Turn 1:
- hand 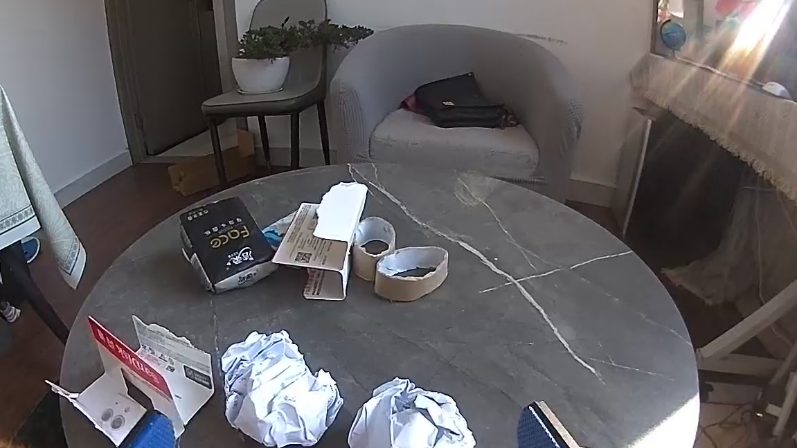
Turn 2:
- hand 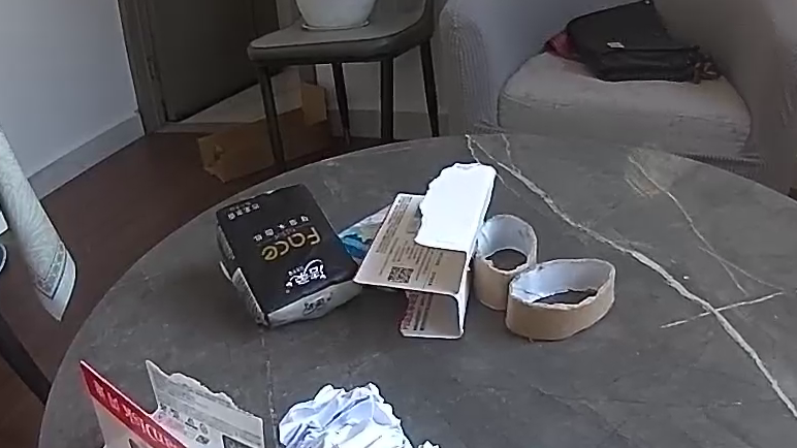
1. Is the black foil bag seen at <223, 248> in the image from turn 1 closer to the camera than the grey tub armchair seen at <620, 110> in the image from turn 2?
Yes
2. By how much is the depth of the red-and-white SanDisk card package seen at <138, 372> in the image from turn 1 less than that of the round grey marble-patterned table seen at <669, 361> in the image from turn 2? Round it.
3 inches
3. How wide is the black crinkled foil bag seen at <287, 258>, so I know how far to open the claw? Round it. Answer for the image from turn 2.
2 inches
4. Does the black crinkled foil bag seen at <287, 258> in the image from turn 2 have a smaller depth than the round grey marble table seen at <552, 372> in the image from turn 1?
No
